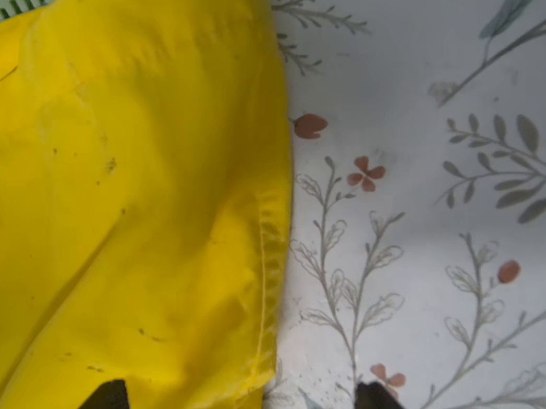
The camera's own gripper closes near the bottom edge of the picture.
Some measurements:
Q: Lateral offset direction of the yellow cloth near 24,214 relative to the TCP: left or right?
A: The yellow cloth near 24,214 is positioned to the gripper's left.
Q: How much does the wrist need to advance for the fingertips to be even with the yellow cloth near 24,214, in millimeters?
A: The remaining forward travel before the fingers are even with the yellow cloth near 24,214 is 92 millimeters.
